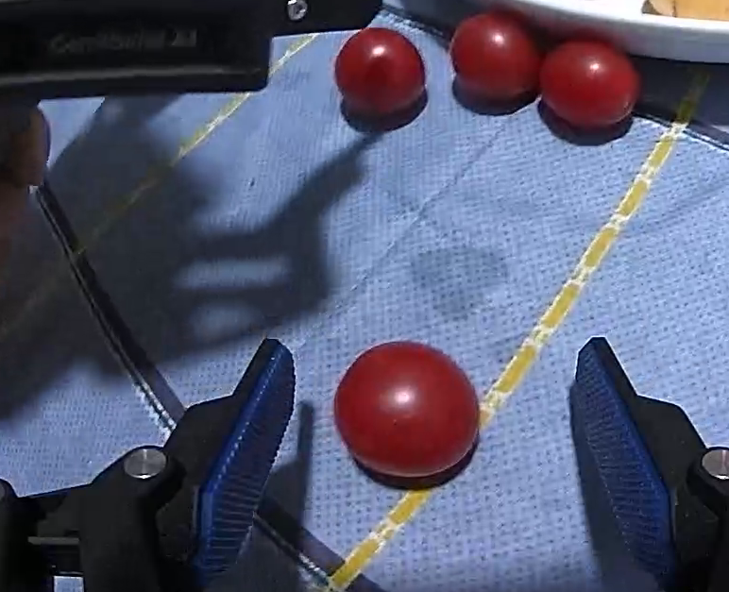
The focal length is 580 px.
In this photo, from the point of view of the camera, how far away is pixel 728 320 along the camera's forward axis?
126 millimetres

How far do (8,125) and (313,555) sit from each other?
0.13 m

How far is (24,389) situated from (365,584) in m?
0.14

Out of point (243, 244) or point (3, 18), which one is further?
point (243, 244)

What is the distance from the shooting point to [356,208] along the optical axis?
7.06 inches

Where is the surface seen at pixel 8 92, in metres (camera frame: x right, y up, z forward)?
(-0.065, 0.033, 0.085)

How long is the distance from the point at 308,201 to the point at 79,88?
10.3 cm

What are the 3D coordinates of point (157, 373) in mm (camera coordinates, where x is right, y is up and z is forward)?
(-64, -25, 171)

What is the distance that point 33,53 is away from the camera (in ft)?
0.28

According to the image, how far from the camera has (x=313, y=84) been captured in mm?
217

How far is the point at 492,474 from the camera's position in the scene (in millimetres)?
129

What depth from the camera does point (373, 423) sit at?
0.12 meters

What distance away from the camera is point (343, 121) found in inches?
7.92

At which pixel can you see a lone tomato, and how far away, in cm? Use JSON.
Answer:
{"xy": [406, 407], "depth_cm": 11.7}

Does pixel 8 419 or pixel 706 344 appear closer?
pixel 706 344

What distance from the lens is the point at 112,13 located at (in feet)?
0.28

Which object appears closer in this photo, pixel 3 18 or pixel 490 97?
pixel 3 18
